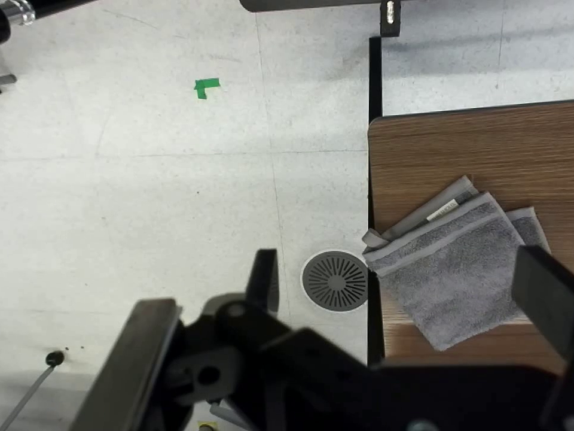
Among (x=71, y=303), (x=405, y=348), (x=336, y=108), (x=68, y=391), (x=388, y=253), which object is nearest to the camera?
(x=388, y=253)

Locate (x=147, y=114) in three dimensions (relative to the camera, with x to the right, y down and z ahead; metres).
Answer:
(-0.428, -0.312, 1.400)

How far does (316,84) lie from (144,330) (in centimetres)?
120.1

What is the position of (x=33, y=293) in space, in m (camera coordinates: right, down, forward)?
(-1.005, 0.311, 1.844)

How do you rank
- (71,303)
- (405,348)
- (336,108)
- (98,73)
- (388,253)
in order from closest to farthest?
(388,253) → (405,348) → (336,108) → (98,73) → (71,303)

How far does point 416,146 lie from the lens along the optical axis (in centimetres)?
50.4

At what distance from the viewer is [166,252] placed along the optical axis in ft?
5.270

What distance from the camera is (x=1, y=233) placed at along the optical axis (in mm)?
1752

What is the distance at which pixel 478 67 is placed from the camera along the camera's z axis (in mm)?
1104

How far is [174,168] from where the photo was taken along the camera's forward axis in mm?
1458

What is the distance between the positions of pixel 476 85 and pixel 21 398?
235.1 centimetres

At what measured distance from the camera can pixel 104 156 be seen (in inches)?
59.15

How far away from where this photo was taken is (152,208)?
1543 millimetres

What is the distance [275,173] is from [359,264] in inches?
16.09

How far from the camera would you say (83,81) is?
140.8cm

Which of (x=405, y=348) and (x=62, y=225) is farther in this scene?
(x=62, y=225)

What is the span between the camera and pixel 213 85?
130.9cm

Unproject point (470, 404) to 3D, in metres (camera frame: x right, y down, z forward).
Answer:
(0.035, 0.036, 0.081)

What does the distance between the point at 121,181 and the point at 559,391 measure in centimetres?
157.8

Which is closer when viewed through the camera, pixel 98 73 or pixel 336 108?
pixel 336 108

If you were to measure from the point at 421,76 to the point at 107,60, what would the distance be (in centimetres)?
91.7

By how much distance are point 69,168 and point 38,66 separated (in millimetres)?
329
